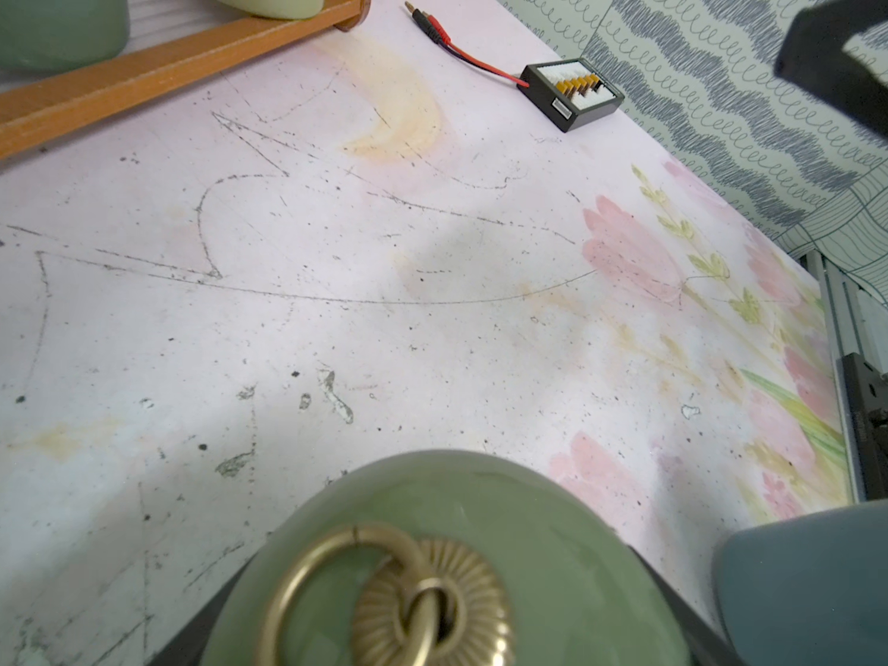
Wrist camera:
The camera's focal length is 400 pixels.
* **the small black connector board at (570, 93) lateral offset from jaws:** Right by 12.7 cm
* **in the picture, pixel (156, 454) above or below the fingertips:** Above
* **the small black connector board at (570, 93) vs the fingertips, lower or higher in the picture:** Higher
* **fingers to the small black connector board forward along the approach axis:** 39.4 cm
